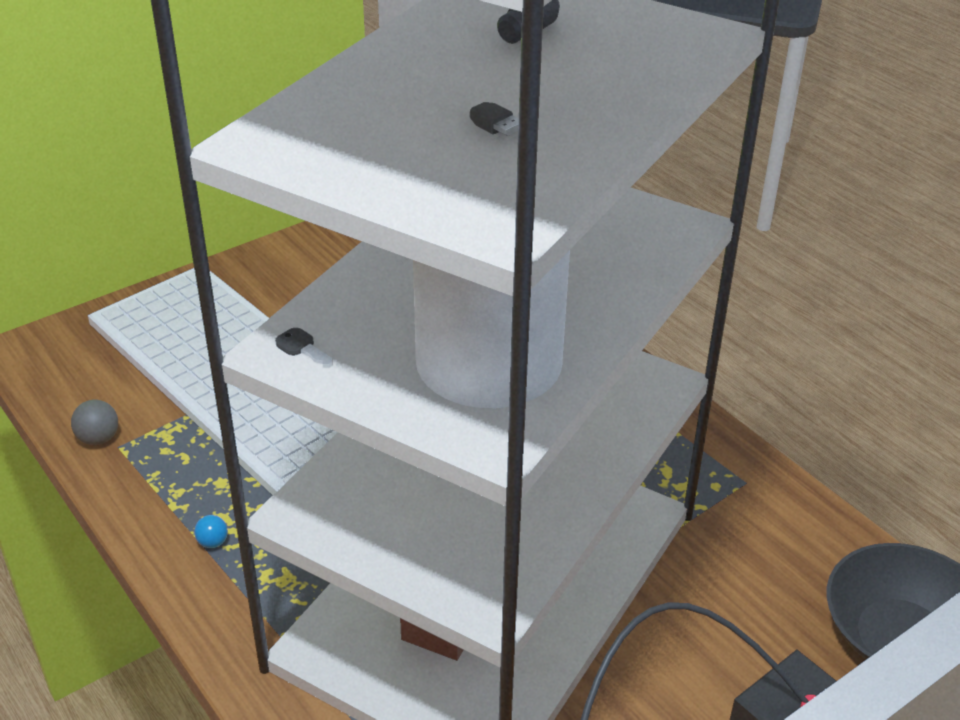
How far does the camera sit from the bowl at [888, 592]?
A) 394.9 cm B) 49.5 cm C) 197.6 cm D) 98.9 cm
D) 98.9 cm

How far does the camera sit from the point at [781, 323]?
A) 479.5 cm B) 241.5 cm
B) 241.5 cm

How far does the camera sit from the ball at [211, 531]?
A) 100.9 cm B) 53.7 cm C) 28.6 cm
A) 100.9 cm

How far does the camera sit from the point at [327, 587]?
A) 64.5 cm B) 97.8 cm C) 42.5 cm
B) 97.8 cm

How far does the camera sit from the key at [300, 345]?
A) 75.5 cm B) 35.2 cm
A) 75.5 cm

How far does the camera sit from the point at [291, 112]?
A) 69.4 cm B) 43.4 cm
A) 69.4 cm

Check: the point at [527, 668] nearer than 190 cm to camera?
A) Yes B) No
A) Yes

